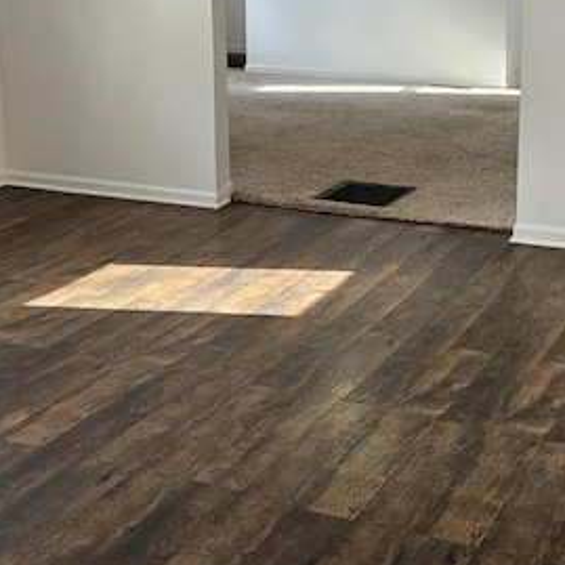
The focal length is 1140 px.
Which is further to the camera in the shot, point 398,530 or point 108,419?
point 108,419

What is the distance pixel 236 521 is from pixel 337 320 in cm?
138

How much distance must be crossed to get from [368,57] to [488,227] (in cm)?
457

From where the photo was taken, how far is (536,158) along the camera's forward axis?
16.0ft

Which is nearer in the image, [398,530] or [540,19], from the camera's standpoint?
[398,530]

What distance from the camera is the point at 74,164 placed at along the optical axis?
597cm

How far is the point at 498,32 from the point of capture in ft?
29.0

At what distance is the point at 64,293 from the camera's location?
4492mm

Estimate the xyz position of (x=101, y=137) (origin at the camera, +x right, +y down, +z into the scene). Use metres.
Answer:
(-0.91, -0.74, 5.85)

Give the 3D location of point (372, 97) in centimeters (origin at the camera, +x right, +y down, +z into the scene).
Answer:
(68, -139, 850)

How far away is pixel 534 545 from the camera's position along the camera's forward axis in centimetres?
272

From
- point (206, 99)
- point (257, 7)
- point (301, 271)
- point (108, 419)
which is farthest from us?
point (257, 7)

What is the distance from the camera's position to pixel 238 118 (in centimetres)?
773

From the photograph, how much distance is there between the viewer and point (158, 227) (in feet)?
17.5

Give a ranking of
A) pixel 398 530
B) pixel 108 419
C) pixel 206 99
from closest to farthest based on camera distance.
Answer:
1. pixel 398 530
2. pixel 108 419
3. pixel 206 99

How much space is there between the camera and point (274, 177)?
6120 millimetres

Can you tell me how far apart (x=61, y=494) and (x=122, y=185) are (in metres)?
3.04

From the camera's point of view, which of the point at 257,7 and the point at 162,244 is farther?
the point at 257,7

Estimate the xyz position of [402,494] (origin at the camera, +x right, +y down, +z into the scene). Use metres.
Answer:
(0.31, 0.53, 2.96)

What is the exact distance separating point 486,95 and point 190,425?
18.9 feet

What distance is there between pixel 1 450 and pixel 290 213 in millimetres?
2539

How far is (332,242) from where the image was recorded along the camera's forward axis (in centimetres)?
505

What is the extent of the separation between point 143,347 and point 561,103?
208 centimetres
